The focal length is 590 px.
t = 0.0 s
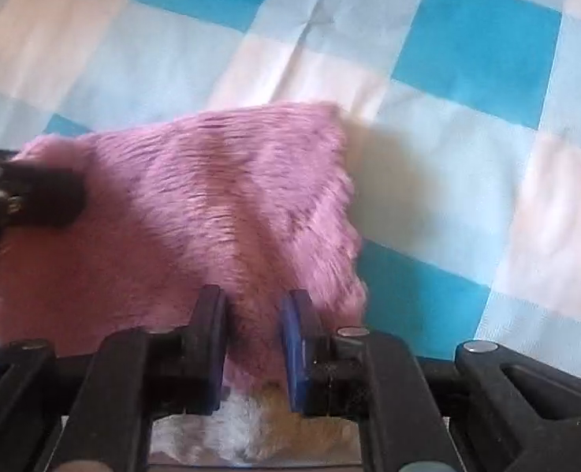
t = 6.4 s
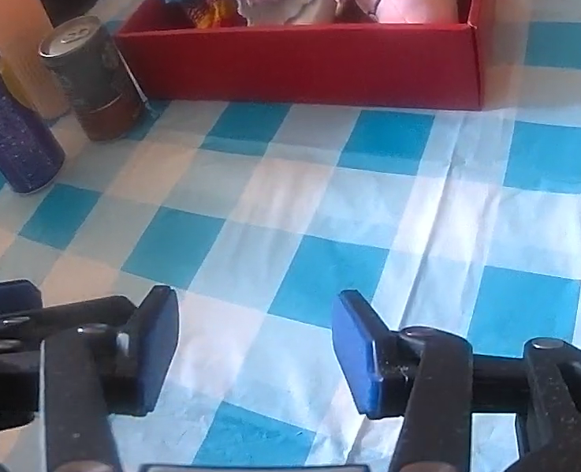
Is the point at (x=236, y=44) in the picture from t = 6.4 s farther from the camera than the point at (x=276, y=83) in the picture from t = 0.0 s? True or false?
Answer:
True.
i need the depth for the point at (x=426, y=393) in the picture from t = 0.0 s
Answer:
7.9 centimetres.
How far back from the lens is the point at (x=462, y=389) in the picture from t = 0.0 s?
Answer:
8.7 centimetres.
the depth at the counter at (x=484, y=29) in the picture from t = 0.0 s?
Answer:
20.1 centimetres.
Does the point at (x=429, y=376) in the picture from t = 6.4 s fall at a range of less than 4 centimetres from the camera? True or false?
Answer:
False.
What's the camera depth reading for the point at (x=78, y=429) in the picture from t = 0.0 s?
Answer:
6.7 centimetres.
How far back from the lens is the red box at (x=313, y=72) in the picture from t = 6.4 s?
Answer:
40.1 centimetres.
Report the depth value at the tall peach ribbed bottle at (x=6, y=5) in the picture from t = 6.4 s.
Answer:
41.4 centimetres.
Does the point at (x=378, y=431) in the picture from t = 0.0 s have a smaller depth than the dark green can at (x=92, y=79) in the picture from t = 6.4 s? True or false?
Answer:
True.
